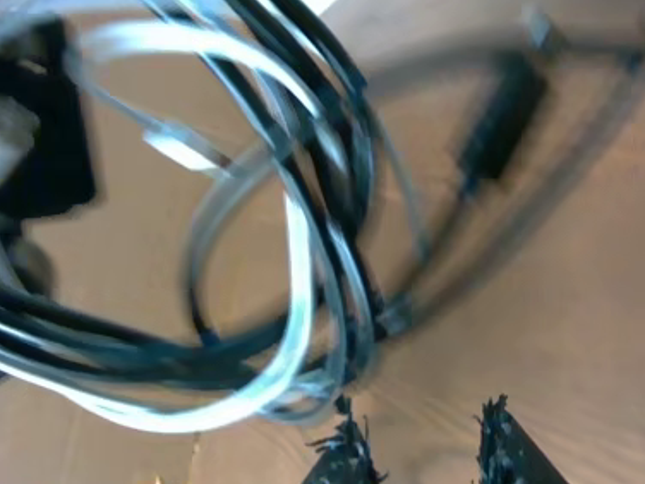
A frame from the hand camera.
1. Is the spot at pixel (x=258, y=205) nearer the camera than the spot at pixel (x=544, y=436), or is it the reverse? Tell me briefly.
It looks like the spot at pixel (x=544, y=436) is nearer.
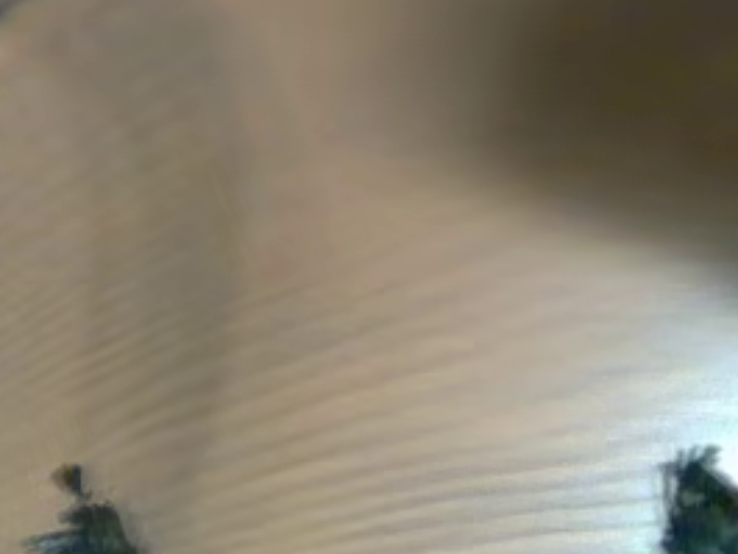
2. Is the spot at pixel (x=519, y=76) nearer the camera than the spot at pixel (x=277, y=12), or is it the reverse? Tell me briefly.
It looks like the spot at pixel (x=519, y=76) is nearer.
